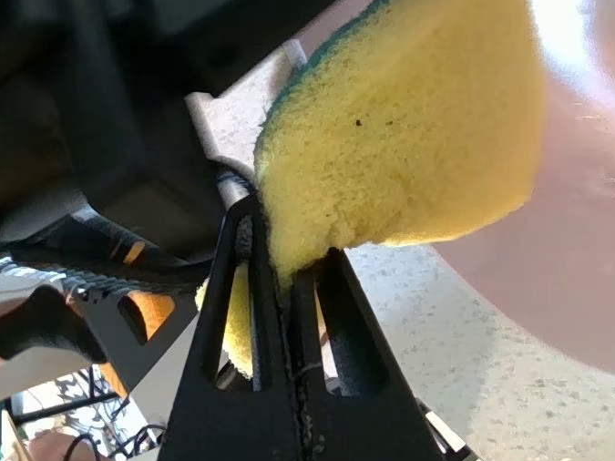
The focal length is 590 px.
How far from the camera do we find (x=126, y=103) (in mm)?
117

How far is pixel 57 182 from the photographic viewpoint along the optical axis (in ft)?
0.464

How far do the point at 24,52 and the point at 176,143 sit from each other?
0.038 m

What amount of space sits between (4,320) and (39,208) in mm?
913

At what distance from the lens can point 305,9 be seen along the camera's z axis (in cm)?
14.2

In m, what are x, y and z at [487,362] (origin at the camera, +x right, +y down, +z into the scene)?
(0.097, 0.072, 0.339)

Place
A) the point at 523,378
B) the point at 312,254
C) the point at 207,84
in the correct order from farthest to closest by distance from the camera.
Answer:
the point at 523,378
the point at 207,84
the point at 312,254

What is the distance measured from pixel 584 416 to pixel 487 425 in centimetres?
5.3

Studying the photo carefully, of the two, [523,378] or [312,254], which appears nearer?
[312,254]

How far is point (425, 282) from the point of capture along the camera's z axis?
1.173ft

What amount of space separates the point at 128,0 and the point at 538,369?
0.906ft

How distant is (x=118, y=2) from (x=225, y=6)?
0.024m

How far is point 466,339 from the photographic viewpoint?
0.345 m

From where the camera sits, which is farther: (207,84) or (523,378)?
(523,378)

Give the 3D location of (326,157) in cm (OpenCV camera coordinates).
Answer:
(0.3, -1.4, 11.3)

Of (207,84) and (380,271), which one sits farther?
(380,271)

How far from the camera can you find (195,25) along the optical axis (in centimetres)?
13.3

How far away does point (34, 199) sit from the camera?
0.469ft

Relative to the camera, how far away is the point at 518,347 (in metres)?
0.324

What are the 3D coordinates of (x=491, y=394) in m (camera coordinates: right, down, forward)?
(0.099, 0.090, 0.340)

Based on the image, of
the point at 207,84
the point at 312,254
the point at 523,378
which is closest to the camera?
the point at 312,254

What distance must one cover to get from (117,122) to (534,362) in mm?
272

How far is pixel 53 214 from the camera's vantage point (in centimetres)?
14.8
